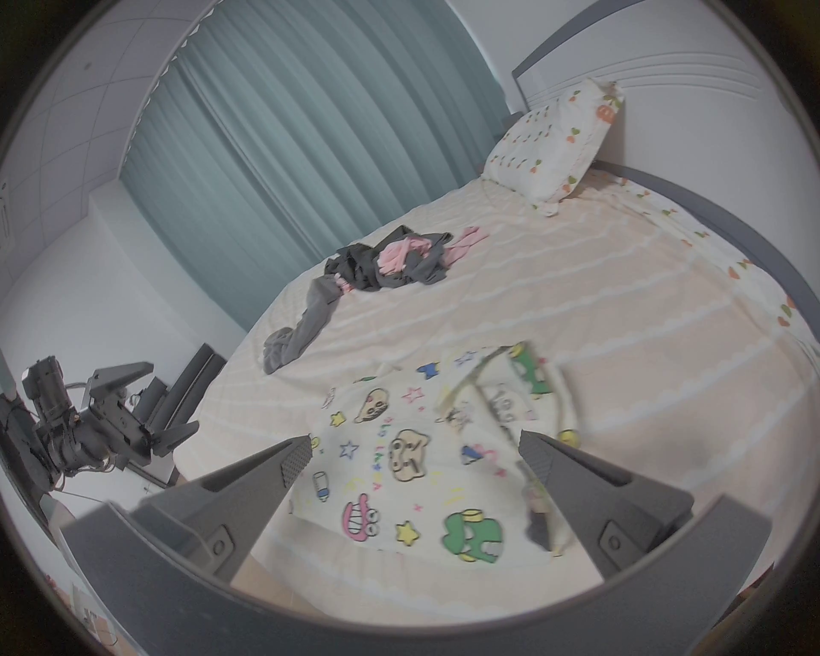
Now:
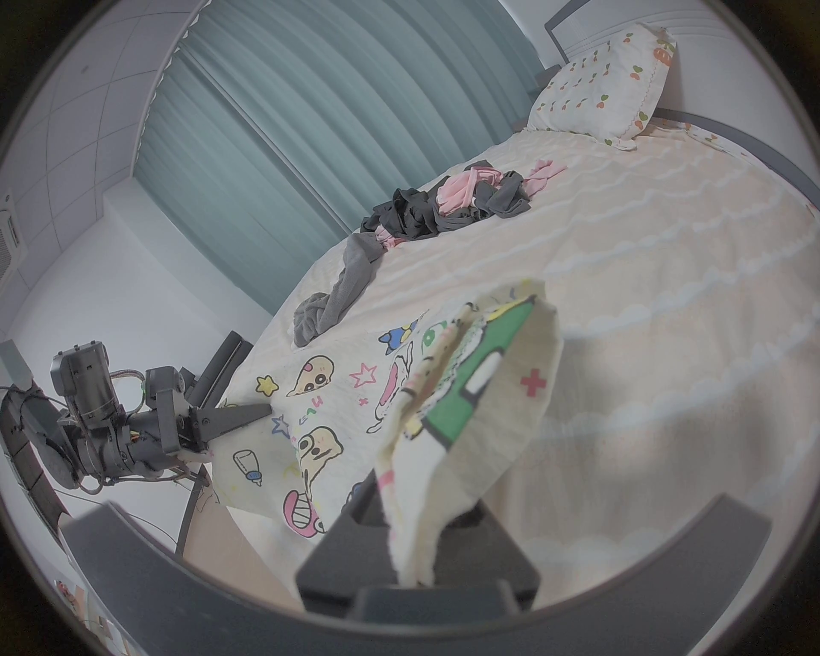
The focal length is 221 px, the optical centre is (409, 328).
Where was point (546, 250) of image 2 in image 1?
[436, 324]
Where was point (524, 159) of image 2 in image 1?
[464, 217]
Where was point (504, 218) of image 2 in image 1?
[424, 284]
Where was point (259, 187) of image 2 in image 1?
[238, 208]
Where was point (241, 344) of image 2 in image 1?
[213, 357]
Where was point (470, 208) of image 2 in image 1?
[402, 272]
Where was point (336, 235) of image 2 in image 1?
[308, 259]
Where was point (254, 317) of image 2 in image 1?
[228, 331]
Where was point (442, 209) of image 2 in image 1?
[382, 271]
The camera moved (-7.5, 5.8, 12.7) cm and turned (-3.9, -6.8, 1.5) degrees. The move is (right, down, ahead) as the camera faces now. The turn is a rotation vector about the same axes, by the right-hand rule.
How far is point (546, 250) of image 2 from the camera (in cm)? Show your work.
Same point in image 1: (436, 324)
Lens distortion: too large to triangulate
Depth by eye ≈ 22.8 cm
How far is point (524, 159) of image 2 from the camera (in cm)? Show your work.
Same point in image 1: (464, 217)
Lens distortion: too large to triangulate
Depth by eye ≈ 46.8 cm
